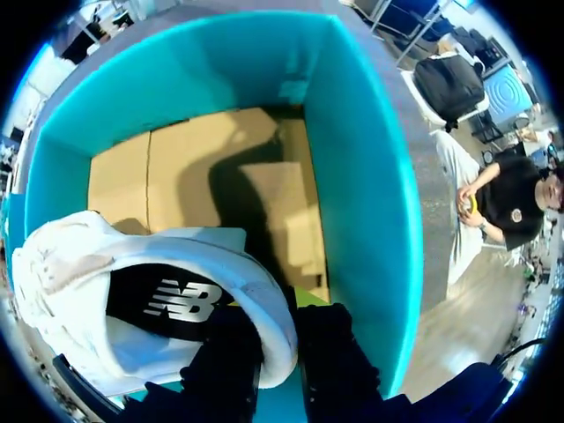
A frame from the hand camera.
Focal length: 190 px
Estimate the real-world distance between pixel (183,145) and pixel (351,137). Use cm. Return JSON.
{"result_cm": 19.0}

Give me the depth of pixel (242,112). Use cm. Return JSON.
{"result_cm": 20.5}

Where along the depth axis is pixel (183,145), counting from the camera (cm)? Return JSON.
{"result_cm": 19.7}

the depth at pixel (351,137) (cm)? Return JSON.
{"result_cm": 11.4}

Range to pixel (269,331) (cm)? Return JSON.
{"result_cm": 6.6}

which one is more distant pixel (237,153) or pixel (347,85)
Return JSON.
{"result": "pixel (237,153)"}

